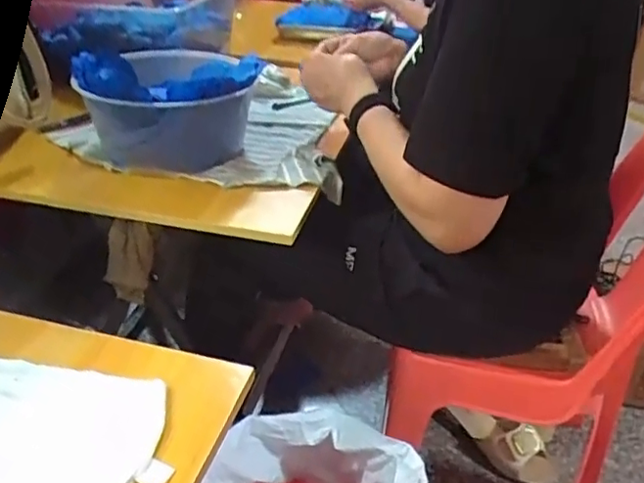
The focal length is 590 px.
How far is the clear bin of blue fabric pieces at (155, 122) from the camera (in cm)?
77.7
